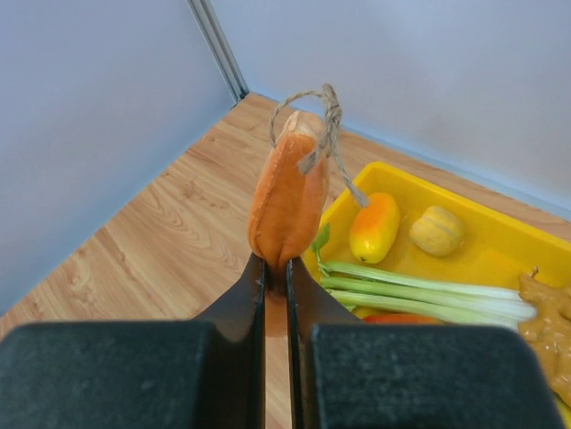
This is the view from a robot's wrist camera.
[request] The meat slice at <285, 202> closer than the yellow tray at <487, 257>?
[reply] yes
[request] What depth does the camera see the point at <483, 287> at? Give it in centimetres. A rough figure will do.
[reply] about 41 cm
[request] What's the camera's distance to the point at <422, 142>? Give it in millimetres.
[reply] about 577 mm
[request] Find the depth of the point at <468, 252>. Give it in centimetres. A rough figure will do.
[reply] about 47 cm
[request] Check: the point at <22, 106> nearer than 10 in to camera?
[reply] no
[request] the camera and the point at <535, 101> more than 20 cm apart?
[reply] yes
